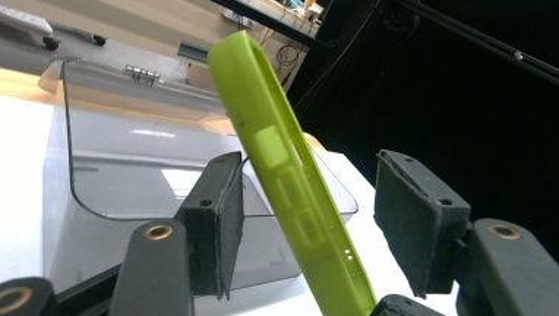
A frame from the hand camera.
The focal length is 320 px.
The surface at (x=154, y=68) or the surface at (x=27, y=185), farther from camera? The surface at (x=154, y=68).
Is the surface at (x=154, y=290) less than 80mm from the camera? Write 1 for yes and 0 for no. 1
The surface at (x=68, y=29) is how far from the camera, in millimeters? It's about 1812mm away.
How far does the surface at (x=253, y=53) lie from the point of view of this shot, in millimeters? 97mm from the camera.
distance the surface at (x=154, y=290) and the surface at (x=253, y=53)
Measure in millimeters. Straight line: 72mm.
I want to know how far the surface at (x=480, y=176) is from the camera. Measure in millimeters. Estimated at 1053mm.
